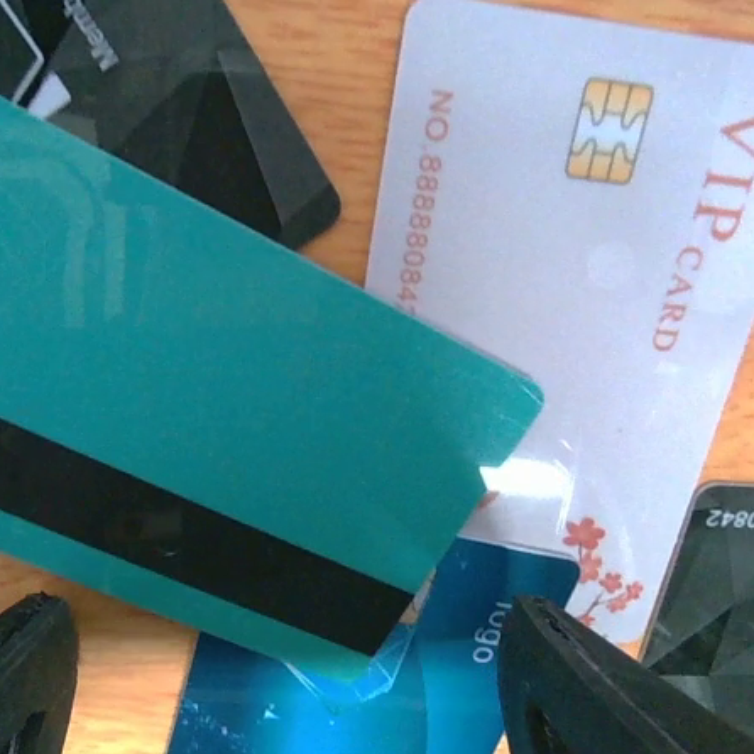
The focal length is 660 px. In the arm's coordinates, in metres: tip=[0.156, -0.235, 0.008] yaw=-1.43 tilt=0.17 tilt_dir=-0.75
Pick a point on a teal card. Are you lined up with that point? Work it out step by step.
Teal card: at (136, 398)
Spot straight below the gripper: (284, 623)
Gap right in the image ≈ -0.019 m
Gap up in the image ≈ 0.036 m
Image right, in the arm's axes = (cos(yaw), sin(yaw)) = (cos(-1.43), sin(-1.43)) = (0.140, -0.990)
Image up, in the arm's axes = (-sin(yaw), cos(yaw)) = (0.990, 0.140)
Move = gap right × image right + gap up × image up = -0.019 × (0.140, -0.990) + 0.036 × (0.990, 0.140) = (0.033, 0.024) m
Target = tip + move = (0.156, -0.235) + (0.033, 0.024) = (0.189, -0.211) m
Distance to move = √(0.033² + 0.024²) = 0.041 m
Lined up (within 0.02 m)? 0.041 ≥ 0.02, so no
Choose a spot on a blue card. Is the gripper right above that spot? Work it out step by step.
Blue card: at (271, 736)
Spot straight below the gripper: (284, 623)
Gap right in the image ≈ -0.002 m
Gap up in the image ≈ -0.022 m
Image right, in the arm's axes = (cos(yaw), sin(yaw)) = (cos(-1.43), sin(-1.43)) = (0.140, -0.990)
Image up, in the arm's axes = (-sin(yaw), cos(yaw)) = (0.990, 0.140)
Move = gap right × image right + gap up × image up = -0.002 × (0.140, -0.990) + (-0.022) × (0.990, 0.140) = (-0.022, -0.001) m
Target = tip + move = (0.156, -0.235) + (-0.022, -0.001) = (0.134, -0.236) m
Distance to move = √((-0.022)² + (-0.001)²) = 0.022 m
Lined up (within 0.02 m)? 0.022 ≥ 0.02, so no
